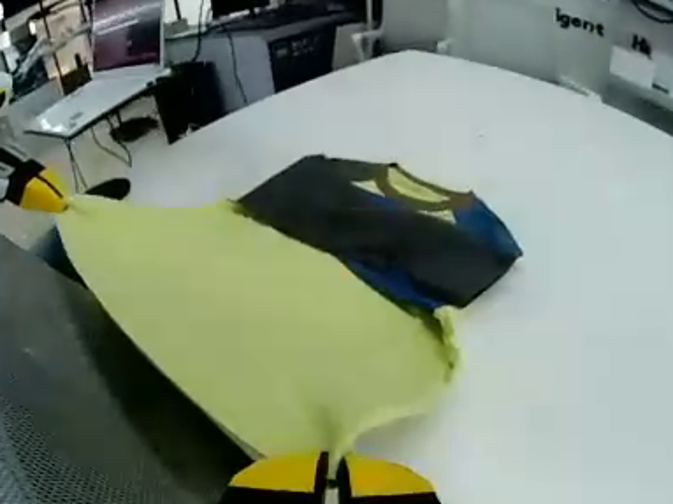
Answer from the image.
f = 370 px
Tell me the distance from the viewpoint to pixel [255, 21]. (Unit: m) Roughly is fine. Answer: 2.2
how much deeper in the frame is pixel [88, 141] than pixel [285, 111]
(Unit: m) Roughly is fine. Answer: 2.1
Could you estimate how far pixel [538, 109] is from the camera? (Unit: m) Roughly is fine. Answer: 0.7
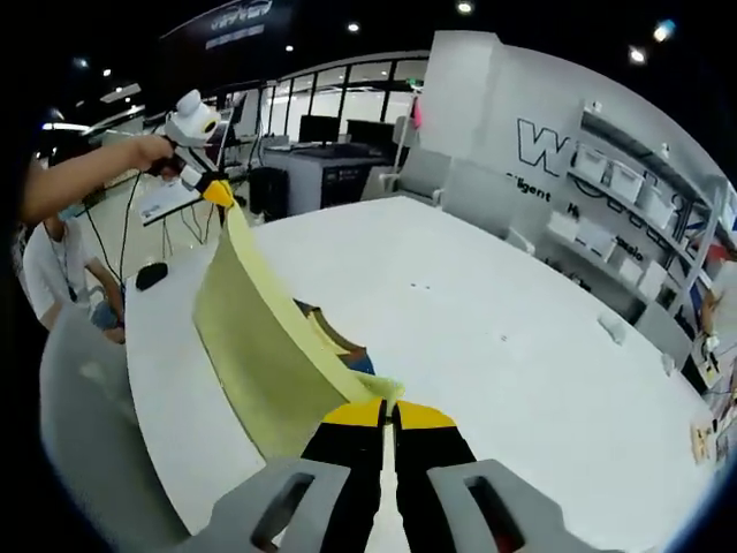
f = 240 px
Tell me the distance from the viewpoint to pixel [547, 192]. (Unit: m) Roughly is fine. Answer: 1.9
how much deeper in the frame is pixel [487, 126] than pixel [318, 297]
(Unit: m) Roughly is fine. Answer: 1.5
Could you estimate how far pixel [486, 201] is from the camera? (Unit: m) Roughly is fine. Answer: 1.3
